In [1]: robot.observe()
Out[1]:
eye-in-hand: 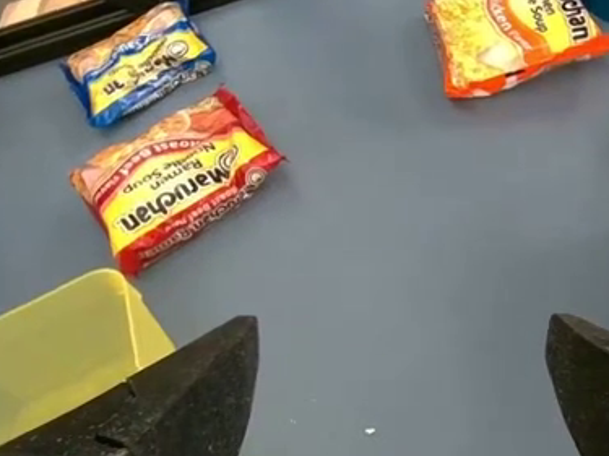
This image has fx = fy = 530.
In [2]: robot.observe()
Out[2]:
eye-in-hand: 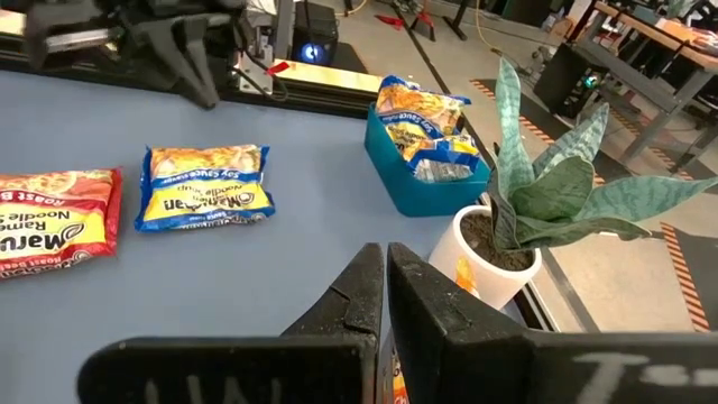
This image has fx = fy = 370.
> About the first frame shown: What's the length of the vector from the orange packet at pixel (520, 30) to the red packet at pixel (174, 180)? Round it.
Roughly 11in
